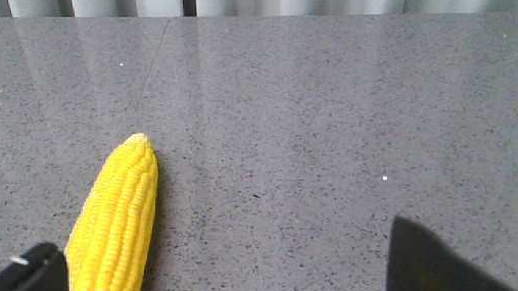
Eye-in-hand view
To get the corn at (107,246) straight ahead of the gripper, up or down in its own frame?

Down.

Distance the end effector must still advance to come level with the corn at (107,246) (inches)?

About 6.4 in.

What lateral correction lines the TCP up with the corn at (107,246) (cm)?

Left by 7.2 cm.

